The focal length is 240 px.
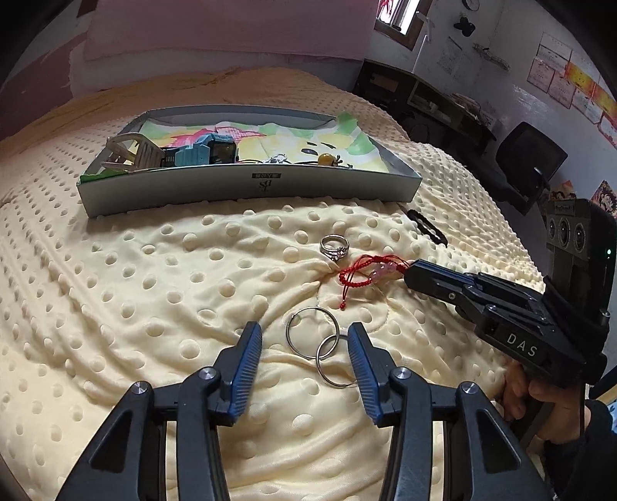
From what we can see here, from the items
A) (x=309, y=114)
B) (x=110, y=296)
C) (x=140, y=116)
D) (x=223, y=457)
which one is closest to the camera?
(x=223, y=457)

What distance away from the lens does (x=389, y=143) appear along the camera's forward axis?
1.291ft

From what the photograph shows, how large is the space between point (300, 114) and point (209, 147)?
0.885 ft

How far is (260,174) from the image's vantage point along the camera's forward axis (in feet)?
0.551

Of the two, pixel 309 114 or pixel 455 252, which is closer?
pixel 455 252

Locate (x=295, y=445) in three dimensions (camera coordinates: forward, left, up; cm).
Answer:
(8.3, 0.4, -7.8)

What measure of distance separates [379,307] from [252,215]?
10.6 cm

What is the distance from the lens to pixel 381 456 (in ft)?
0.264

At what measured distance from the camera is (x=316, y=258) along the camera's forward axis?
0.499ft

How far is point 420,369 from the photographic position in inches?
4.84

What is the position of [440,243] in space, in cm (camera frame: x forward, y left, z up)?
(21.4, -13.9, 2.6)

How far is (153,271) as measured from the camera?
0.119 meters

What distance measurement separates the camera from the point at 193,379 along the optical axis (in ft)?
0.233

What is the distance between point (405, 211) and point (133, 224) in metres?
0.262

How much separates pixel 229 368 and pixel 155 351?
43mm

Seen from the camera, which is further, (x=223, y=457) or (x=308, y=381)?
(x=308, y=381)

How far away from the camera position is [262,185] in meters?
0.177
